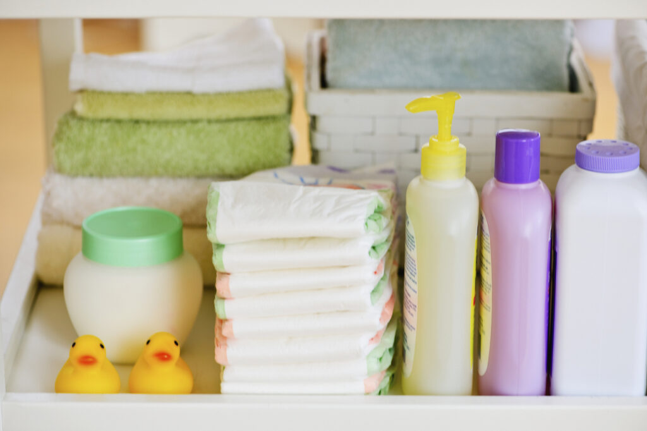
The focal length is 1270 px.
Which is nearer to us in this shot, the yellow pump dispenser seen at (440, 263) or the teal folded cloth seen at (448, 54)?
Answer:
The yellow pump dispenser
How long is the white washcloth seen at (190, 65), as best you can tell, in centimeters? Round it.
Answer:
~18cm
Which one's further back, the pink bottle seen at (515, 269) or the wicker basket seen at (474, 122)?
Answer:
The wicker basket
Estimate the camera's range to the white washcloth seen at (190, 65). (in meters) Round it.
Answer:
~1.07m
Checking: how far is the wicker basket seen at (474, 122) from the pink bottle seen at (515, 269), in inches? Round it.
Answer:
~7in
